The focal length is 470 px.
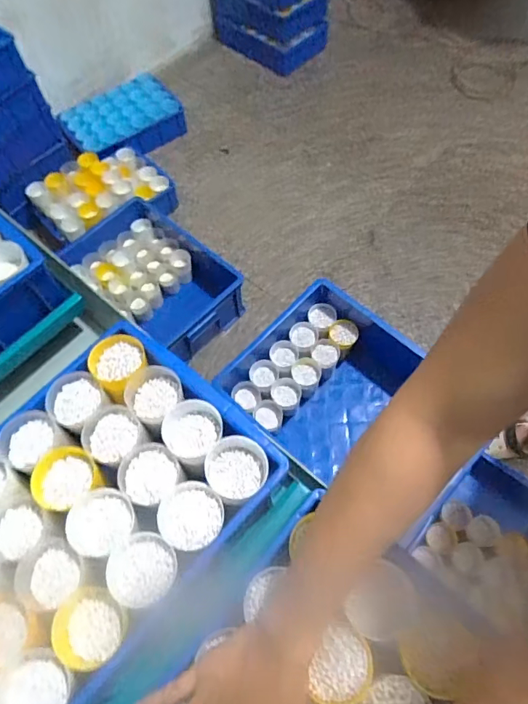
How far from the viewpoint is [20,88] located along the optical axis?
130.5 cm

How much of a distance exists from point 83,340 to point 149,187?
2.891 ft

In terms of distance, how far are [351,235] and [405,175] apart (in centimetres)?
34.8

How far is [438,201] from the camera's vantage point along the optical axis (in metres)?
1.588

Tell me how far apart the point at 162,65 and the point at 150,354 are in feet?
5.709

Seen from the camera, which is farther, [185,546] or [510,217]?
[510,217]

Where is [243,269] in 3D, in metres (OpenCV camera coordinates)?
(-0.063, -0.252, 1.437)

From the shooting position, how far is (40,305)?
26.23 inches

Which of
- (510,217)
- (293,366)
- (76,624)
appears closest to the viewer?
(76,624)

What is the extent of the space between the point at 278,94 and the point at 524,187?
96.8 centimetres

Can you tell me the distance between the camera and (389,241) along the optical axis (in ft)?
4.946

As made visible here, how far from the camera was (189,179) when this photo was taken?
1620 mm

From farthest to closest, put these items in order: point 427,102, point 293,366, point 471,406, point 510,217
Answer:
point 427,102
point 510,217
point 293,366
point 471,406

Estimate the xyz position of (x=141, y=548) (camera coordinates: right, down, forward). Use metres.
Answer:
(-0.120, 0.192, 0.460)

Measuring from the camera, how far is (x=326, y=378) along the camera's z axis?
1066 mm

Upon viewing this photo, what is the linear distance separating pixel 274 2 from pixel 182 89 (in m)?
0.470

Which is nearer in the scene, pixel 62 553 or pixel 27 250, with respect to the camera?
pixel 62 553

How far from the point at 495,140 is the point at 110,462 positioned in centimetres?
187.3

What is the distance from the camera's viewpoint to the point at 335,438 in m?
1.036

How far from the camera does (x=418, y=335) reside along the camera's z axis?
135.1 centimetres

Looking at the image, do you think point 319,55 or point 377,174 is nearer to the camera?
point 377,174

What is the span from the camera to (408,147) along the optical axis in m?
1.705

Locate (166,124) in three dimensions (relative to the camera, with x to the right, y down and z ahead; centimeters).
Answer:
(-34.5, -80.7, 167.5)
